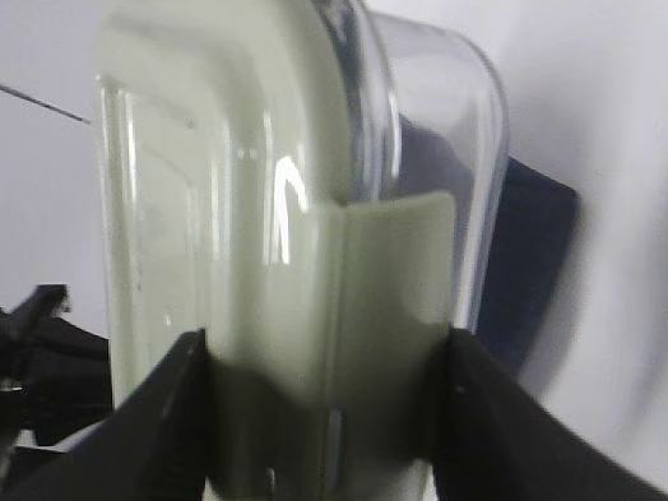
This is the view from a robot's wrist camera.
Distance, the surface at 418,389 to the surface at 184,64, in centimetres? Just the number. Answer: 7.1
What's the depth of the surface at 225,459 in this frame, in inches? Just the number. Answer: 4.3
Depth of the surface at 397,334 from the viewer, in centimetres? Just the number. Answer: 10.0
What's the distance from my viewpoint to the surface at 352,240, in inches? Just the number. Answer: 3.6
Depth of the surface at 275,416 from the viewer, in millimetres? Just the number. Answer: 101
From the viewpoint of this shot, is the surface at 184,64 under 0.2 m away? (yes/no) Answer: yes
